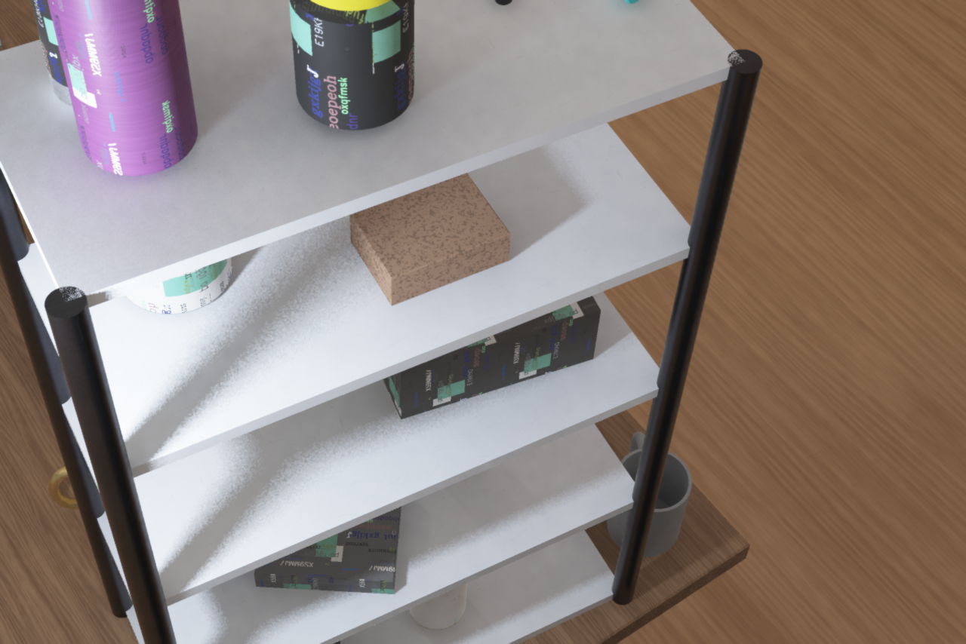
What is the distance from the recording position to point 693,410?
2.580m

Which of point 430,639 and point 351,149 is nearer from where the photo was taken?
point 351,149

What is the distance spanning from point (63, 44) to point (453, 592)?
0.714 metres

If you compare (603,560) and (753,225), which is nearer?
(603,560)

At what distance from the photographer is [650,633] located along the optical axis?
232.2cm

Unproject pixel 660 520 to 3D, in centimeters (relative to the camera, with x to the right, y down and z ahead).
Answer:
(16.4, 18.4, 141.6)

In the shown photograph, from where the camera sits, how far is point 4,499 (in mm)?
1479

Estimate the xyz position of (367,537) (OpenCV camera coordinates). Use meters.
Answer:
(-0.094, 0.175, 1.244)

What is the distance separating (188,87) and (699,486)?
5.865 feet

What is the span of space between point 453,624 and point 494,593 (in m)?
0.051

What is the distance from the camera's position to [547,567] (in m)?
1.444

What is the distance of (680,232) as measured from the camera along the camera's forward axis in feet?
3.444

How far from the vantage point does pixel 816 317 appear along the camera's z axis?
2.715 metres

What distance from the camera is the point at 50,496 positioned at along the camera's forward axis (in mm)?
1424

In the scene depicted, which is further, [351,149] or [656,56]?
[656,56]

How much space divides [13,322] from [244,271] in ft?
2.252

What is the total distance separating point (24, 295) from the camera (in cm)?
103.8
